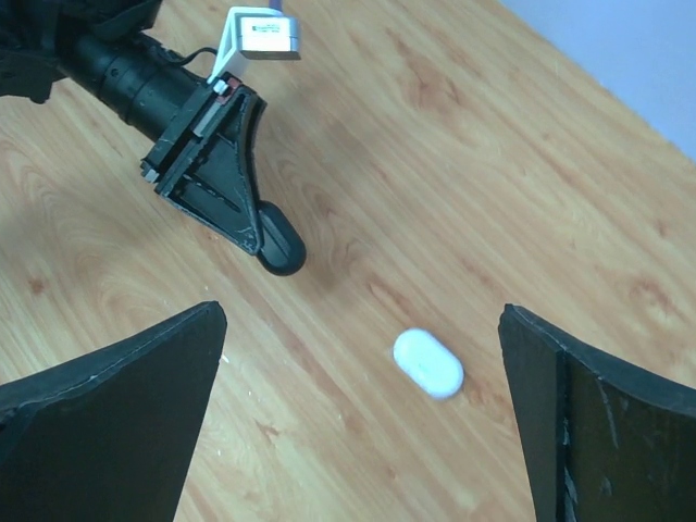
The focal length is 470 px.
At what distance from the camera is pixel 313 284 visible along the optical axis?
0.449 m

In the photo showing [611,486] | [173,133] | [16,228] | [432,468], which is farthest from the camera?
[16,228]

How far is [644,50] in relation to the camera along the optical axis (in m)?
0.440

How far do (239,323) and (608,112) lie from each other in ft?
1.469

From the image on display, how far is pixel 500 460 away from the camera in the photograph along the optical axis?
392mm

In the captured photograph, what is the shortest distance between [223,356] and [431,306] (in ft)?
0.644

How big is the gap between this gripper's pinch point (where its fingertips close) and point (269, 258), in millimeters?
242

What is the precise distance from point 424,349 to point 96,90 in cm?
32.1

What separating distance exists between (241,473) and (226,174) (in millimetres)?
249

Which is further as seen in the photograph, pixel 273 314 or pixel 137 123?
pixel 273 314

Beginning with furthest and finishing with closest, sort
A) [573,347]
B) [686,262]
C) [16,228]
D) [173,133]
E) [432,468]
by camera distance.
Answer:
1. [16,228]
2. [686,262]
3. [432,468]
4. [173,133]
5. [573,347]

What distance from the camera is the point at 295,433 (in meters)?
0.409

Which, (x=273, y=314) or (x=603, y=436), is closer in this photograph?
(x=603, y=436)

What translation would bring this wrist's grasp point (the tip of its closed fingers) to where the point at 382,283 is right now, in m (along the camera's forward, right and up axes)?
(0.297, 0.030, -0.004)

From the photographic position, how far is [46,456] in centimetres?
7.2

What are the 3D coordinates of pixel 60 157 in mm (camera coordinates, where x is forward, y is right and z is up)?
(505, -301, 109)

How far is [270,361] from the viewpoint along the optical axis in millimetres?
429

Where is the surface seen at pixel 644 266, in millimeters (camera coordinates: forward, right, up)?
(437, 290, -6)

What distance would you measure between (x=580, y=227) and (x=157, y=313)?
41.9 cm

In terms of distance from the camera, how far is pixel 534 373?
111 mm

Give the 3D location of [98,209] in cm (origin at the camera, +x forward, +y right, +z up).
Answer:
(48.4, -25.1, 5.2)

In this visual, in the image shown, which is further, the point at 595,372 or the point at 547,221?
the point at 547,221

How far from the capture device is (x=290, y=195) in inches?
18.85

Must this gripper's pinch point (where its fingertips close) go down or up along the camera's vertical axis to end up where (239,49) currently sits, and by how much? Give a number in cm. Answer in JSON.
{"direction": "up", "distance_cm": 16.5}

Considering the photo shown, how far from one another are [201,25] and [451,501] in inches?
22.31

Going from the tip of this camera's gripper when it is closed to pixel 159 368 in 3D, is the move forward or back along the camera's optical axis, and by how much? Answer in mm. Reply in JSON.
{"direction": "back", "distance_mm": 43}

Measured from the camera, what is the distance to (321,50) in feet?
1.750
